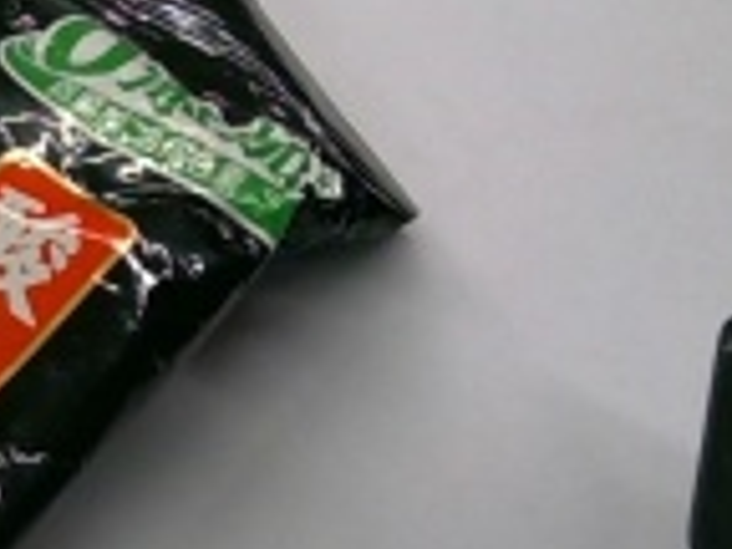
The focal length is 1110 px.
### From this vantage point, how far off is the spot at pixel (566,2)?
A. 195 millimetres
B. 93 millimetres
A

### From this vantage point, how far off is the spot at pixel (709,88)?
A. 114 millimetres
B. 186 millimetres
B

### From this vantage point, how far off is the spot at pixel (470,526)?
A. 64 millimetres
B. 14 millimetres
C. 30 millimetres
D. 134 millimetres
D

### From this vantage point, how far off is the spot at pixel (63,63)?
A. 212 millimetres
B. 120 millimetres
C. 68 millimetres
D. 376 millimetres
B

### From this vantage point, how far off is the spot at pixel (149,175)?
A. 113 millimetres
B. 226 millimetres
A

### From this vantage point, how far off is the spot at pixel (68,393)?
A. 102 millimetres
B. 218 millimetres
A

